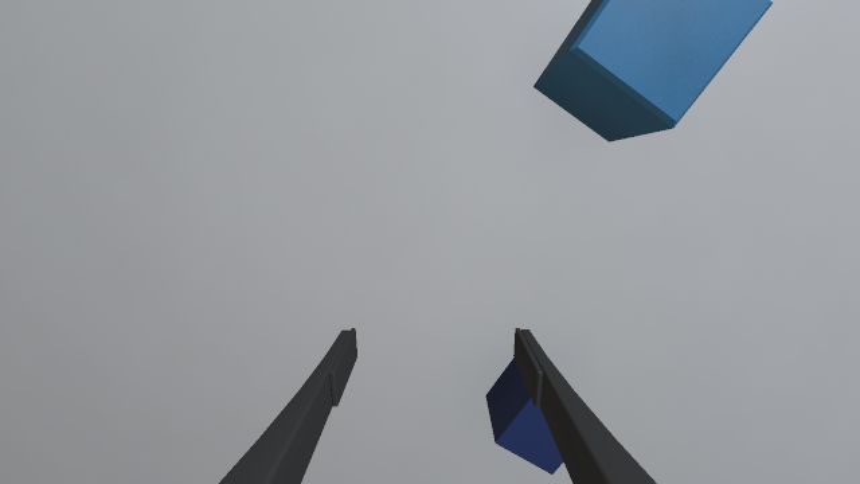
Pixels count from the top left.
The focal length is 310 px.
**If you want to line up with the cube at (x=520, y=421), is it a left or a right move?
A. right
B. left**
A

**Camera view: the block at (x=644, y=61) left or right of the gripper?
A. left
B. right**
B

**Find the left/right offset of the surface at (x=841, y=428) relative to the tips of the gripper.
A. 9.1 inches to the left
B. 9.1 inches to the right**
B

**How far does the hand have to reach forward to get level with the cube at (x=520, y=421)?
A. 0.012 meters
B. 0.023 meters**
B

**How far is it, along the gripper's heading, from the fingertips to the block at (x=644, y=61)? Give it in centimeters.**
1.6 centimeters.

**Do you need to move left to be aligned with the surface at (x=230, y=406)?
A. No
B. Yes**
B

